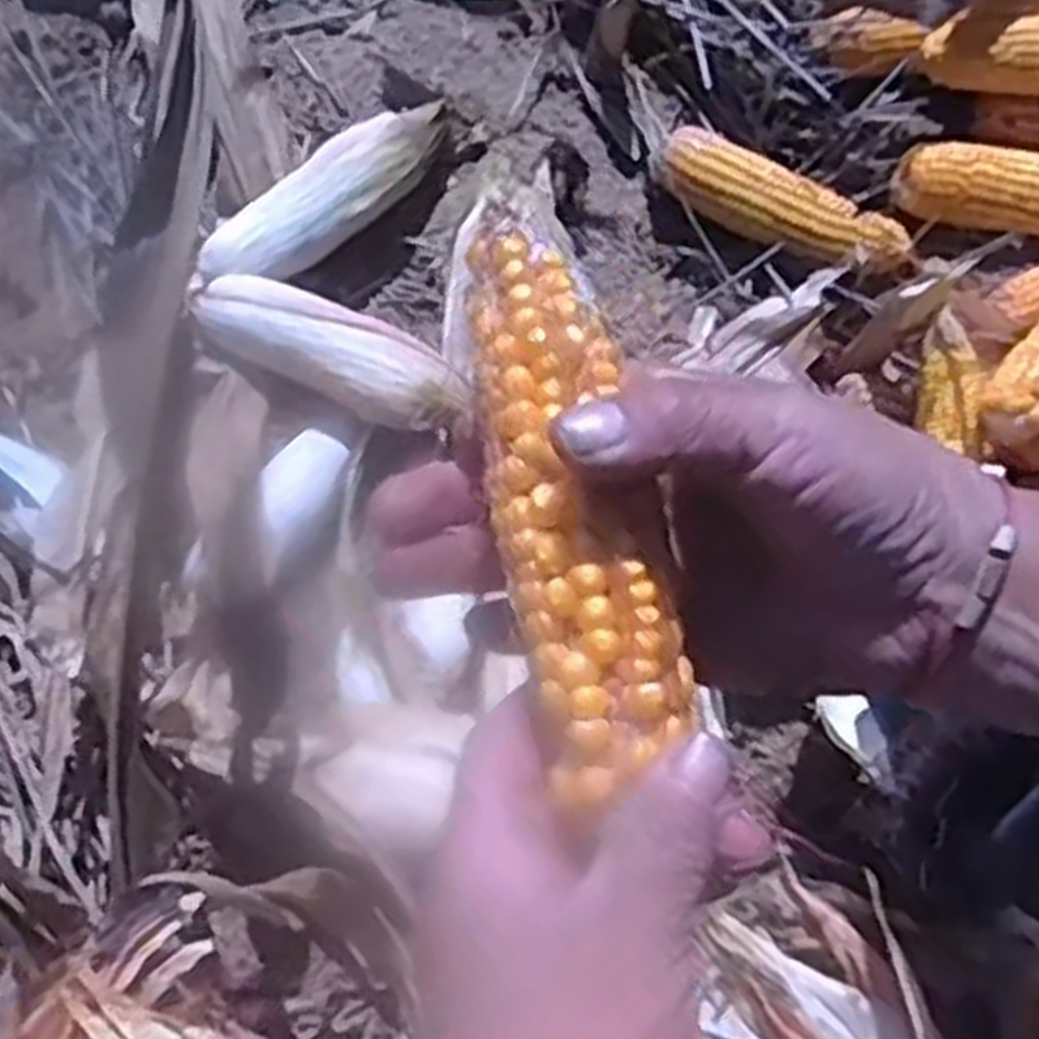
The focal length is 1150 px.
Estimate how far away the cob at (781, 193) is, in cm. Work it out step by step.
Endpoints: (659, 150), (899, 266)
Physical span ~ 19.1 cm
Span in the image = sqrt((899 - 659)**2 + (266 - 150)**2) = 267 px
Distance from the camera = focal length * physical span / span in the image = 1150 * 19.1 / 267 = 82.3 cm
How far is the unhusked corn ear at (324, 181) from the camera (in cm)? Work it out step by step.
Endpoints: (207, 281), (440, 101)
Physical span ~ 21.5 cm
Span in the image = sqrt((440 - 207)**2 + (281 - 101)**2) = 294 px
Distance from the camera = focal length * physical span / span in the image = 1150 * 21.5 / 294 = 84.1 cm
